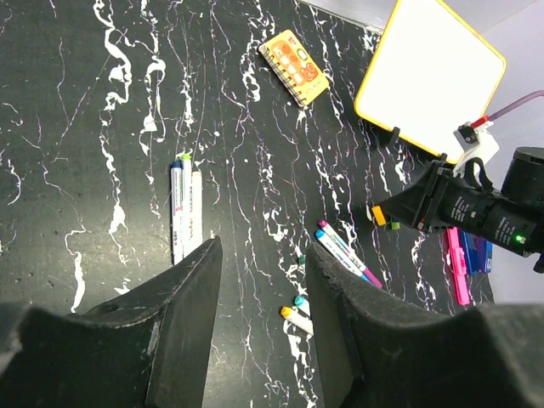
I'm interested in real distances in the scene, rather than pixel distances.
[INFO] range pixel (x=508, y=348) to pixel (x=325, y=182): 46.6 cm
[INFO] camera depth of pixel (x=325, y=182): 49.0 cm
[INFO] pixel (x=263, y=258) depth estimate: 40.3 cm
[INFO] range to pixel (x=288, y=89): 48.3 cm
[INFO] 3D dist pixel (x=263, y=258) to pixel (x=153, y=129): 19.4 cm
